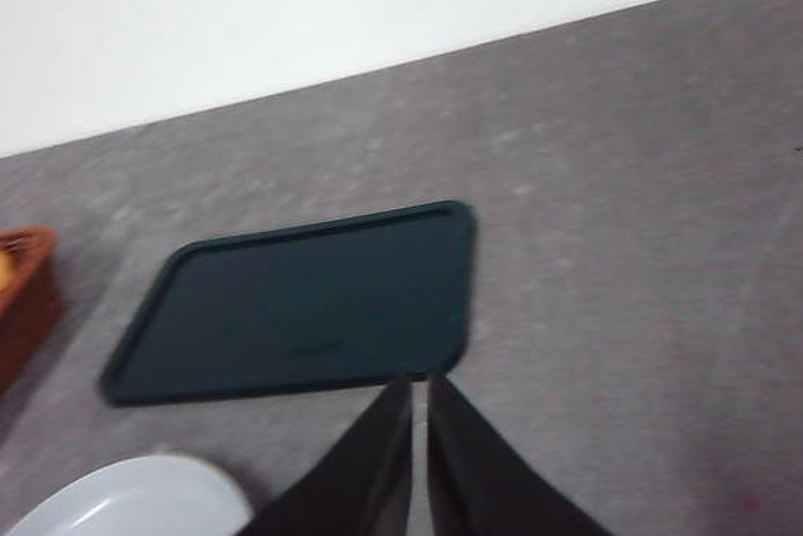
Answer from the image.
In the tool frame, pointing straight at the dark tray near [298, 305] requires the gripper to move down.
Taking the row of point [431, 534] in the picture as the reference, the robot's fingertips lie above it.
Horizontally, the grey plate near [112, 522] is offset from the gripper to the left.
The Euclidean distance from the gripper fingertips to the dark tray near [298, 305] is 34.3 centimeters.
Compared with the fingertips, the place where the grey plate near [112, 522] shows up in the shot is lower.
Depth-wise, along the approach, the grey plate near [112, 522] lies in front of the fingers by 17.7 centimeters.
